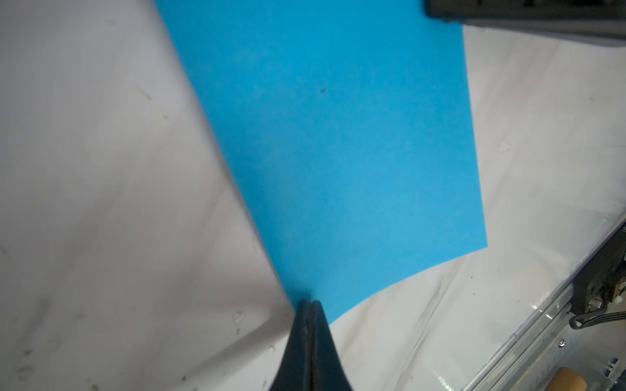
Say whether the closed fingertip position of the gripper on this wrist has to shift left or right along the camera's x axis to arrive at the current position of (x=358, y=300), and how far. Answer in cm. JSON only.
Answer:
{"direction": "right", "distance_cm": 2.5}

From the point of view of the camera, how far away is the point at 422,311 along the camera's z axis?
13.2 centimetres

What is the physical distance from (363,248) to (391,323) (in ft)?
0.18

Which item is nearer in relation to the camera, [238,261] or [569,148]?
[238,261]

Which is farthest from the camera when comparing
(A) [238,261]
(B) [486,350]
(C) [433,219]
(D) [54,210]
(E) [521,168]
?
(B) [486,350]

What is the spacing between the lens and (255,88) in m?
0.07

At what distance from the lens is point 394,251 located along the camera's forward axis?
0.356 feet

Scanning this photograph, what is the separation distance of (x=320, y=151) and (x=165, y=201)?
0.171 ft

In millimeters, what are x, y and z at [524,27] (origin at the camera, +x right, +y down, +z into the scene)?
(74, -53, 76)

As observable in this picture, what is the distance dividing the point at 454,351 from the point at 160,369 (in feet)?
0.61

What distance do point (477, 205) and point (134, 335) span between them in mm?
167

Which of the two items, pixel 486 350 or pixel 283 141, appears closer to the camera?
pixel 283 141

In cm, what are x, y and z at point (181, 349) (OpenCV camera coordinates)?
(-4.7, 5.5, 8.0)

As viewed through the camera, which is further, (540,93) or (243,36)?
(540,93)

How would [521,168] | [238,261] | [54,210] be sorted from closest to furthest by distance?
[54,210] → [238,261] → [521,168]

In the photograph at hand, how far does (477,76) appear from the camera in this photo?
10.2 centimetres

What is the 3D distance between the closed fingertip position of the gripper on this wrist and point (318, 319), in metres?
0.01

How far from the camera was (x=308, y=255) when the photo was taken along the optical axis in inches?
3.58

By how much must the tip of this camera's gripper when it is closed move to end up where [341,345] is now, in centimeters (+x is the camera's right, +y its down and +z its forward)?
(1.7, 2.3, 1.8)

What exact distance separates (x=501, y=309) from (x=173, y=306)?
22.9 cm

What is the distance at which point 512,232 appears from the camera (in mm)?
152

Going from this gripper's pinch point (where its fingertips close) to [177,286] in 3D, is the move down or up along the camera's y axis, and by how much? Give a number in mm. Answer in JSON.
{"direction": "up", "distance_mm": 20}

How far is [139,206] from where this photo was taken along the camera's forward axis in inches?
2.52

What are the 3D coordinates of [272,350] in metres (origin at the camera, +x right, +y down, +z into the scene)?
(-0.016, 0.066, 0.096)

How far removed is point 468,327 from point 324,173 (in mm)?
167

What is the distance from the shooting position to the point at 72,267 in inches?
2.43

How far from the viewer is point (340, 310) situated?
106 mm
